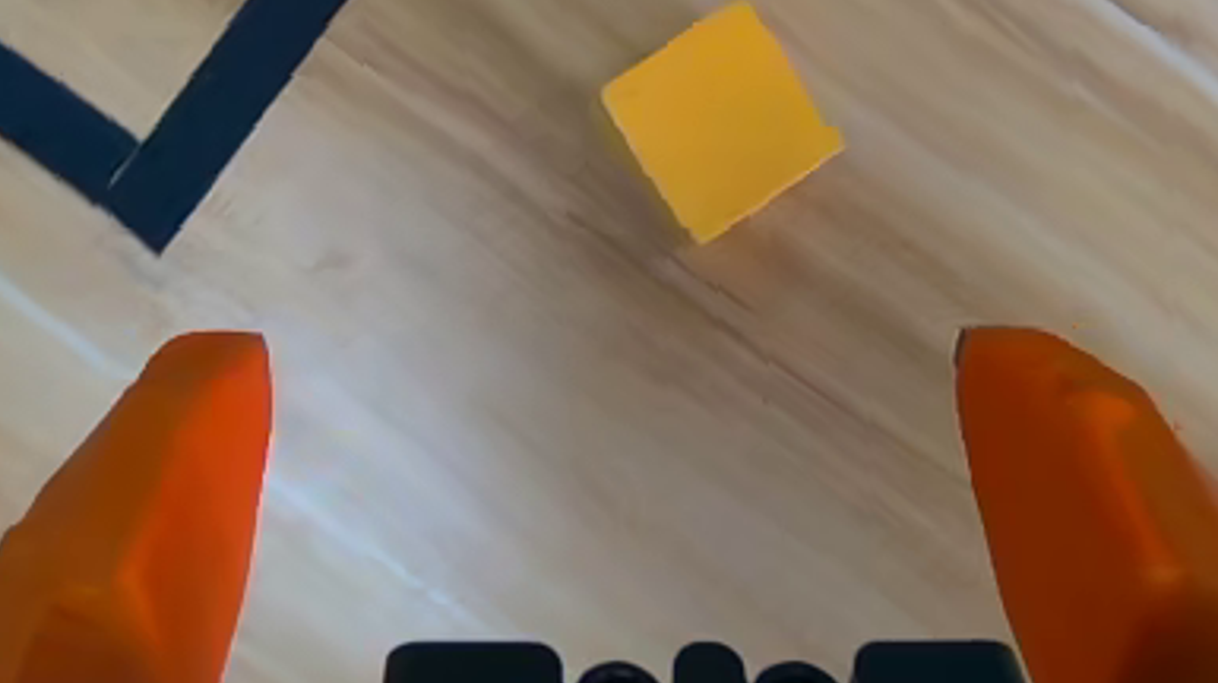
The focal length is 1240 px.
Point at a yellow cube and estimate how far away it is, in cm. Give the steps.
Pixel: (716, 118)
Edges: (668, 46), (772, 197)
Size in the image = √((772 - 668)² + (197 - 46)²) = 183 px
Real size ≈ 3.9 cm
Distance from the camera = focal length × real size / size in the image = 1240 × 3.9 / 183 = 26.4 cm
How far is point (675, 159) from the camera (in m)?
0.266
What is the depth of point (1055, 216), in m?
0.308
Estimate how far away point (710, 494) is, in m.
0.310
